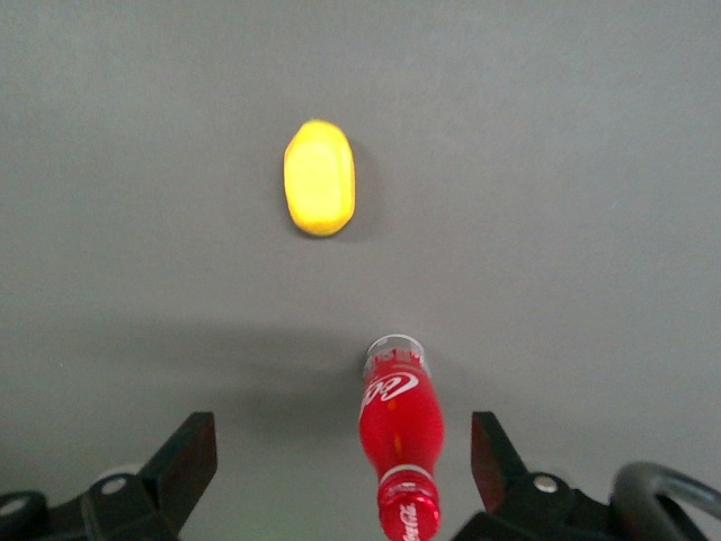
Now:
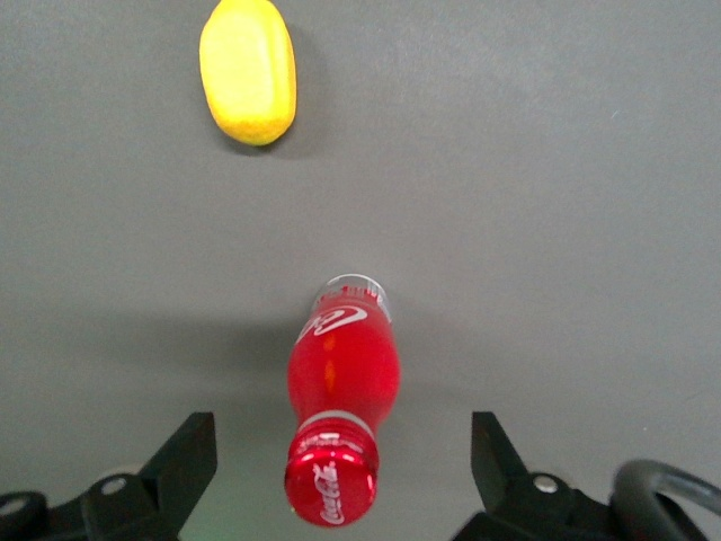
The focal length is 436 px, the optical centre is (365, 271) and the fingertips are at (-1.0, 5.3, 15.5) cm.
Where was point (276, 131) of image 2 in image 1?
[340, 225]
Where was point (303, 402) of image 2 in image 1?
[381, 458]
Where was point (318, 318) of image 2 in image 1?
[380, 383]
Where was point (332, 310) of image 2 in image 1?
[391, 376]
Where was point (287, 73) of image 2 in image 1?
[350, 183]
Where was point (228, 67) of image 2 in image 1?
[306, 183]
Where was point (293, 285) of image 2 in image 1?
[347, 342]
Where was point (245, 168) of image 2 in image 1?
[309, 249]
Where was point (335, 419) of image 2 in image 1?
[408, 471]
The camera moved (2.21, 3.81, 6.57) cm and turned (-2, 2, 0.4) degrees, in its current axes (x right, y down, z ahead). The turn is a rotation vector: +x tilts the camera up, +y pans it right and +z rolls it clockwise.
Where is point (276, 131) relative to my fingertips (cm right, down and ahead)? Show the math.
In image 1: (340, 225)
Lens distortion: small
Corrected for the turn = (340, 225) rotated by (2, -2, -0.4) degrees = (324, 210)
Shift in y = 210 − 131 = 79 px
Pixels from centre = 210 − 271 = -61 px
Depth = (focal length × move down − pixels from centre × move ahead) ÷ shift = (436 × 3.81 − (-61) × 6.57) ÷ 79 = (1661.16 − (-400.77)) ÷ 79 = 2061.93 ÷ 79 = 26.1 cm
Right of the camera = (x − centre x) × depth ÷ focal length = (276 − 365) × 26.1 ÷ 436 = -5.3 cm
Down from the camera = (y − centre y) × depth ÷ focal length = (131 − 271) × 26.1 ÷ 436 = -8.4 cm
Offset = (right, down, depth) − fingertips = (-5.3, -8.4, 26.1) − (-1.0, 5.3, 15.5) = (-4.3, -13.7, 10.6) cm
Between the fingers? no
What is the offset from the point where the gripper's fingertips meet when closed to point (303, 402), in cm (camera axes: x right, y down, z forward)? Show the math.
In image 1: (381, 458)
Lens distortion: small
Corrected for the turn = (381, 458) rotated by (2, -2, -0.4) degrees = (367, 440)
Shift in x = 367 − 303 = 64 px
Pixels from centre = 367 − 365 = 2 px
Depth = (focal length × move right − pixels from centre × move ahead) ÷ shift = (436 × 2.21 − 2 × 6.57) ÷ 64 = (963.56 − 13.14) ÷ 64 = 950.42 ÷ 64 = 14.9 cm
Right of the camera = (x − centre x) × depth ÷ focal length = (303 − 365) × 14.9 ÷ 436 = -2.1 cm
Down from the camera = (y − centre y) × depth ÷ focal length = (402 − 271) × 14.9 ÷ 436 = 4.5 cm
Offset = (right, down, depth) − fingertips = (-2.1, 4.5, 14.9) − (-1.0, 5.3, 15.5) = (-1.1, -0.8, -0.6) cm
Between the fingers? yes
